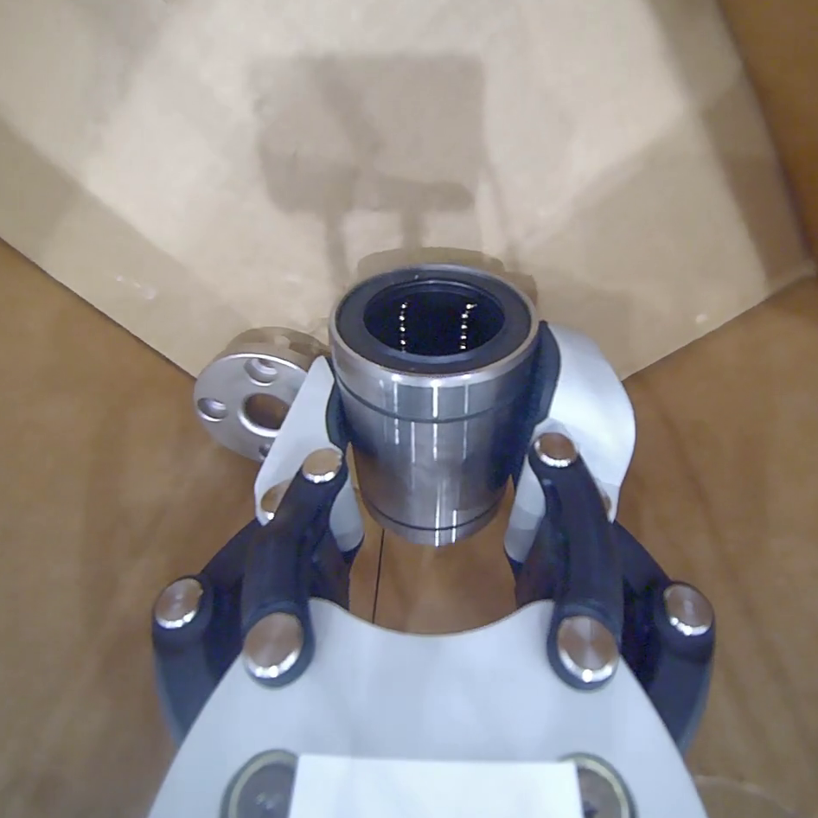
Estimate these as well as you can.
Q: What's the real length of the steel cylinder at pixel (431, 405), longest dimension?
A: 7.7 centimetres.
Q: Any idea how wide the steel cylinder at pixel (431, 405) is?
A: 5.4 centimetres.
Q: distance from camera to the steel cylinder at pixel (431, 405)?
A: 9.0 centimetres.
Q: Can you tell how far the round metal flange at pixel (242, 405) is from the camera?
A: 15.5 centimetres.
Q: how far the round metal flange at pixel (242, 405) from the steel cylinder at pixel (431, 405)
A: 9.8 centimetres.
